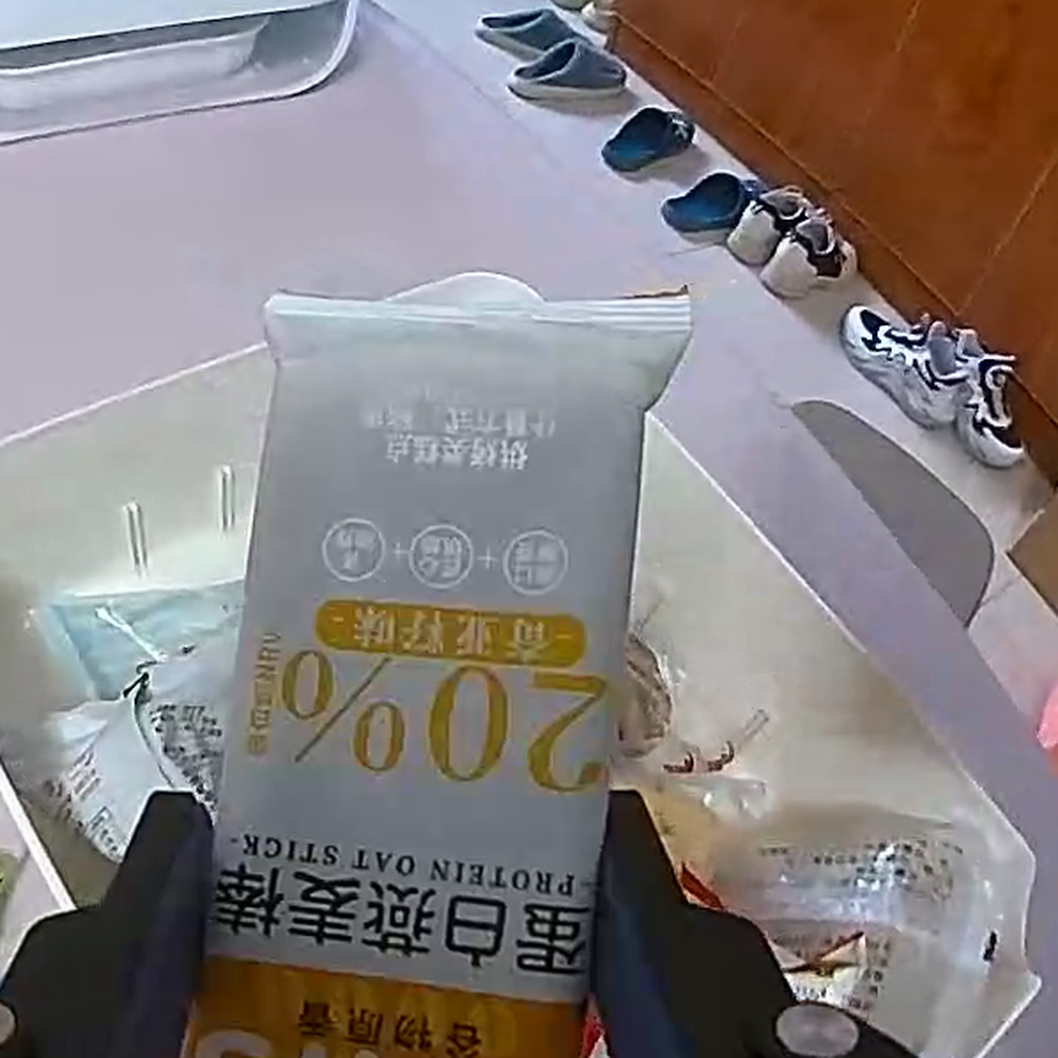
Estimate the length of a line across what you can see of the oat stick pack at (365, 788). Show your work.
Physical size: about 4.0 cm
Opposite edges: (222, 773), (606, 814)
Size in the image = sqrt((606 - 222)^2 + (814 - 773)^2) = 386 px
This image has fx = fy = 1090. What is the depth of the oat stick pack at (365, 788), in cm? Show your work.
Depth = focal length * physical size / size in the image = 1090 * 4.0 / 386 = 11.3 cm
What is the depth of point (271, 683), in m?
0.114
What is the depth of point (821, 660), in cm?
33.3
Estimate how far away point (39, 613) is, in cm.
37.0
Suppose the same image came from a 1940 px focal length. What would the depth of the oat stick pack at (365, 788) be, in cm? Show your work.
Depth = focal length * physical size / size in the image = 1940 * 4.0 / 386 = 20.1 cm
